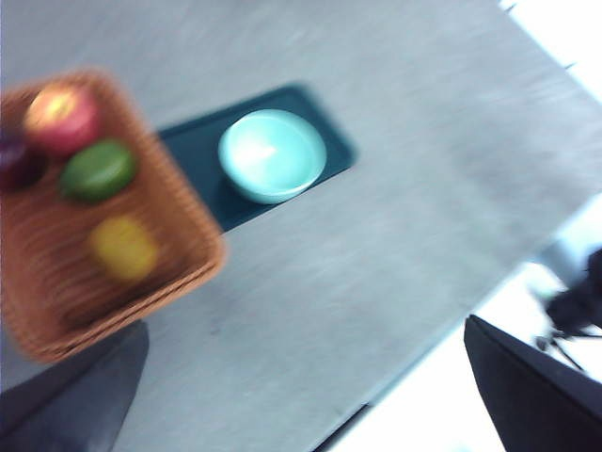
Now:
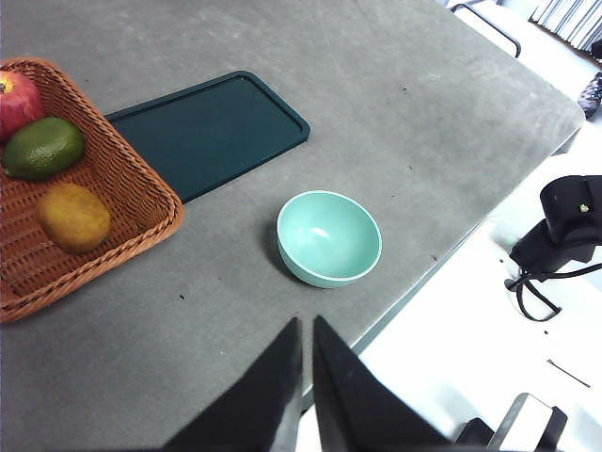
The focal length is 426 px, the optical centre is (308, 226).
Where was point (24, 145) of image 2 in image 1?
[80, 173]
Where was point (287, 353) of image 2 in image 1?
on the gripper
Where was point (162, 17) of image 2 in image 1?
[218, 14]
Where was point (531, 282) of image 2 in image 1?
[559, 340]
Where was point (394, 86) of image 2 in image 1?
[449, 106]
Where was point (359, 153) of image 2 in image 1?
[403, 183]
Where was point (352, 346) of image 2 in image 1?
[371, 395]
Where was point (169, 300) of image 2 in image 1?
[205, 334]
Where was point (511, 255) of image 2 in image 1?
[548, 310]
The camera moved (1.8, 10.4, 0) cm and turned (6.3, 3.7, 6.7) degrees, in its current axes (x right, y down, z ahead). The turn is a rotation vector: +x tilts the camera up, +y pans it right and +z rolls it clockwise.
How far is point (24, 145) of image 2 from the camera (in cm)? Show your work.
Match in image 1: (80, 173)
Lens distortion: small
Without the rotation = (80, 173) rotated by (-6.3, -3.7, -6.7) degrees = (42, 248)
Disparity in y = 248 - 145 = 103 px
Pixels from centre = 248 - 226 = 22 px
Depth = (focal length * move down - pixels from centre * move ahead) / disparity = (426 * 10.4 - 22 * 0) / 103 = (4430.4 - 0) / 103 = 4430.4 / 103 = 43.0 cm
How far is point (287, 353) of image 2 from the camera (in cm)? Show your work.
Match in image 1: it moves with the camera, so can't triangulate
Depth ~ 9.8 cm
